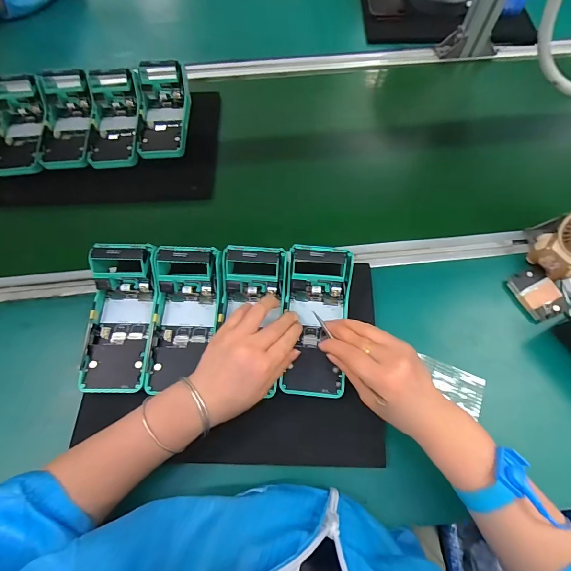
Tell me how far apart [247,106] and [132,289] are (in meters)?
0.42

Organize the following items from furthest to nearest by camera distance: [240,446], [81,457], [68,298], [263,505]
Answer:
[68,298] > [240,446] > [81,457] > [263,505]

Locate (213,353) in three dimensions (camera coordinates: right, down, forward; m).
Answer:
(-0.074, 0.070, 0.346)

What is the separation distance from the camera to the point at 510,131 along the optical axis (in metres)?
0.56

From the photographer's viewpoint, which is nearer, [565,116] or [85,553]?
[85,553]

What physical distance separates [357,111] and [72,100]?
1.653ft

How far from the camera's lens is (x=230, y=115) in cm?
62.0

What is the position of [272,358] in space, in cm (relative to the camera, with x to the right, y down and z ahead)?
(-1.3, 7.4, 33.8)

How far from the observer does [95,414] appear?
39.1 centimetres

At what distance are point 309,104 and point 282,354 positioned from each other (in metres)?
0.50

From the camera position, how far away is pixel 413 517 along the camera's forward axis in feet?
1.21

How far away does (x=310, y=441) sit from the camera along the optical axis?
0.39 m

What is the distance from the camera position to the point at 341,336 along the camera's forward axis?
0.36 meters

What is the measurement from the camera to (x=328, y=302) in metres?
0.43

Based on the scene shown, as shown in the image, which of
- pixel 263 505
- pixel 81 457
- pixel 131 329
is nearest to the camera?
pixel 263 505

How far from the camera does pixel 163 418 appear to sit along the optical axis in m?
0.32

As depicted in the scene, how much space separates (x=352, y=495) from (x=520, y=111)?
2.055 feet

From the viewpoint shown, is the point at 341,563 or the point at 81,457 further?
the point at 81,457

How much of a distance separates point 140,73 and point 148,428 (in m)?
0.57

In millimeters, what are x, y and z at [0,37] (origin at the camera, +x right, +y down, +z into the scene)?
(-698, -607, 815)

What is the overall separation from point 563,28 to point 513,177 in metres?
0.60

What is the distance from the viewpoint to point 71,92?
56.7 cm
